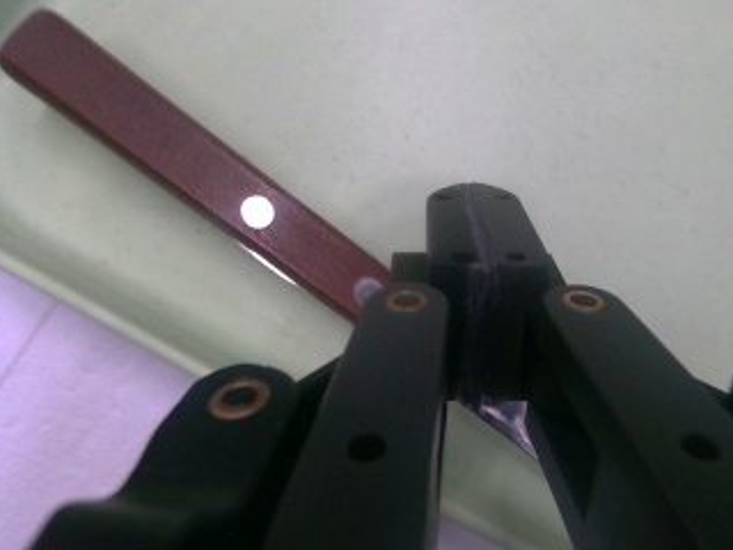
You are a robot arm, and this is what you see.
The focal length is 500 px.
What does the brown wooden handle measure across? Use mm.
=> approx. 15 millimetres
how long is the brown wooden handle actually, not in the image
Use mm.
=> approx. 87 millimetres
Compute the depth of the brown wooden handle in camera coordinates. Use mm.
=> approx. 104 millimetres
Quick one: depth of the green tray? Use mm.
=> approx. 117 millimetres
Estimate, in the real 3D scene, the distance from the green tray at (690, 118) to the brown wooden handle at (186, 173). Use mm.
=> approx. 115 millimetres
